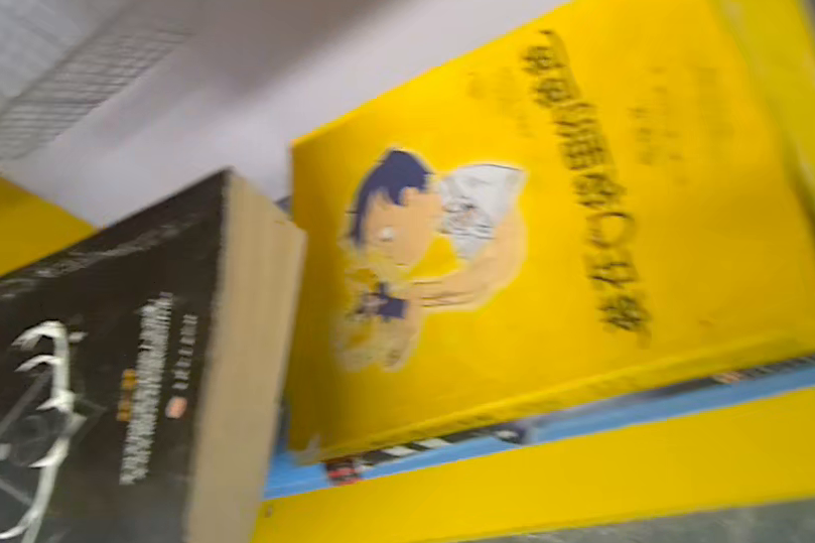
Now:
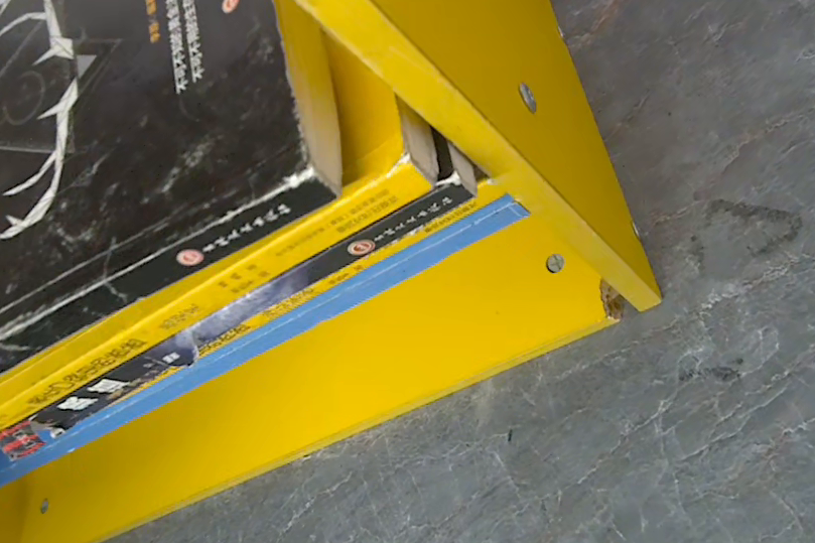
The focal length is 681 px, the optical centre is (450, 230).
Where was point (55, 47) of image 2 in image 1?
moved
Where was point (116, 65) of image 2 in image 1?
moved
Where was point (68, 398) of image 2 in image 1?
[397, 448]
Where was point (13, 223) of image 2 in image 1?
moved
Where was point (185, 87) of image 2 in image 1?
moved
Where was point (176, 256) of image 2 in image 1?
moved
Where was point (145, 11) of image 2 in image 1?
moved
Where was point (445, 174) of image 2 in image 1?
out of view
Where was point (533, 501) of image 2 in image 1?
out of view
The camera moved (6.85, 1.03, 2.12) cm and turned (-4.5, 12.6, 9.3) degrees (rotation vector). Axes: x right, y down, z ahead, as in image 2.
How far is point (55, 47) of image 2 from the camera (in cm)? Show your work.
Match in image 1: it moved, so can't triangulate
Depth ~ 20.8 cm
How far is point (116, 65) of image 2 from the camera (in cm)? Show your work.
Match in image 1: it moved, so can't triangulate
Depth ~ 19.7 cm
